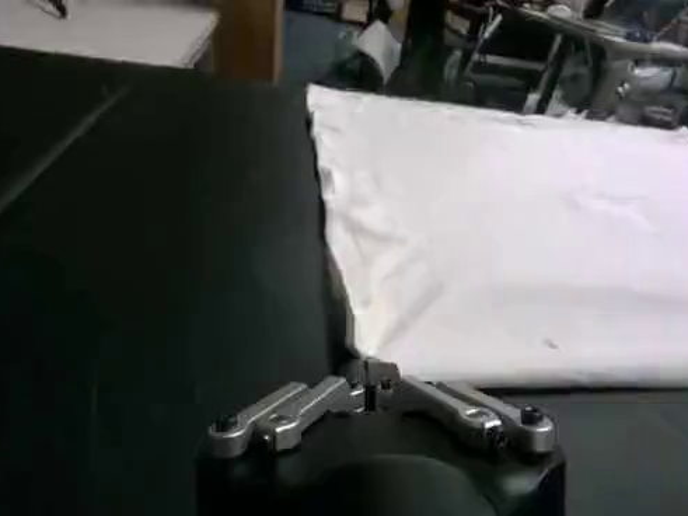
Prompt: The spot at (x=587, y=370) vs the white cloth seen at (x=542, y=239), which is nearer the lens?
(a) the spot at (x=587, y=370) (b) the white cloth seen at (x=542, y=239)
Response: (a) the spot at (x=587, y=370)

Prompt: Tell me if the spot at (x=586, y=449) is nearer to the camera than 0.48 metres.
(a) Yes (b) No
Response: (a) Yes

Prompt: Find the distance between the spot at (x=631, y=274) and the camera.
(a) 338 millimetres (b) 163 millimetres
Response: (a) 338 millimetres

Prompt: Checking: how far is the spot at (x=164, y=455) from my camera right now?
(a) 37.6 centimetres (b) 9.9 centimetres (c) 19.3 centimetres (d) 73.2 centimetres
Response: (c) 19.3 centimetres

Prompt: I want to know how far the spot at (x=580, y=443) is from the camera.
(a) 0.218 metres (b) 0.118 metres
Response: (a) 0.218 metres

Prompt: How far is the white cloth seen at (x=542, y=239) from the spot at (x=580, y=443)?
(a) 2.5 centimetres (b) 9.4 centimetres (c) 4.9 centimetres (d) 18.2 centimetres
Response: (d) 18.2 centimetres

